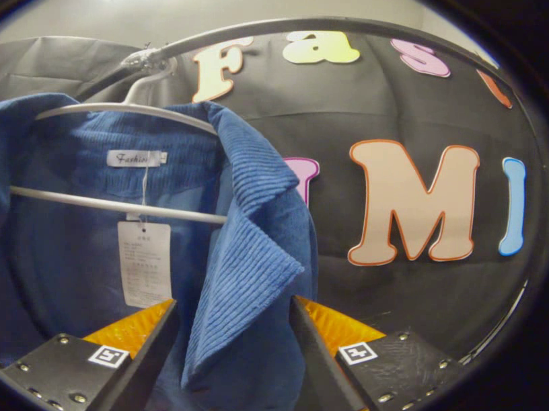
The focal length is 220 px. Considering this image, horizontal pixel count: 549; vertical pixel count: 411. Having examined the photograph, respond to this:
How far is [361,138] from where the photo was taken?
43.8 centimetres

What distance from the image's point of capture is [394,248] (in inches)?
15.63

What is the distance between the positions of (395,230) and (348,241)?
0.108 meters

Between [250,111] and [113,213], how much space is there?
20.33 inches

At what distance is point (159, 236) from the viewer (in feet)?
0.460

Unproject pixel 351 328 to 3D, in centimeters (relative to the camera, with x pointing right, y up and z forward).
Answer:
(4.4, -7.0, 9.0)

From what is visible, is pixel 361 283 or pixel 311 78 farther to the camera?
pixel 311 78

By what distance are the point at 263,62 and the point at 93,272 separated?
0.746m

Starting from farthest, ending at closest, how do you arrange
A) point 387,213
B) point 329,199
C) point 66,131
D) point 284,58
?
point 284,58 → point 329,199 → point 387,213 → point 66,131

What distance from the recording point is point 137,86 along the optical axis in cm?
13.1

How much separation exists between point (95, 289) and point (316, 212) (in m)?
0.426

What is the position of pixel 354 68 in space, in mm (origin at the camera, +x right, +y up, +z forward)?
(254, 441, 468)

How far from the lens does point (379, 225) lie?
0.407 metres

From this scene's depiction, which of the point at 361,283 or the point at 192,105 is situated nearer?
the point at 192,105

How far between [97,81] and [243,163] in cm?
75.8

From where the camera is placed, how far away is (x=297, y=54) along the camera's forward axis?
1.726ft

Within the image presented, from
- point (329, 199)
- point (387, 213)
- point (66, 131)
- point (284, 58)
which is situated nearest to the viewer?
point (66, 131)

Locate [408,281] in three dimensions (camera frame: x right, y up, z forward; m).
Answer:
(0.312, -0.183, 0.391)

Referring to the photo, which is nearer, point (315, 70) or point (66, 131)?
point (66, 131)

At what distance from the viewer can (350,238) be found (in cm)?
43.8

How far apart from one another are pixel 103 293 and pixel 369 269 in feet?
1.531

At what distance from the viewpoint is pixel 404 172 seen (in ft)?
1.287

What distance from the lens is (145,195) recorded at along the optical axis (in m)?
0.139
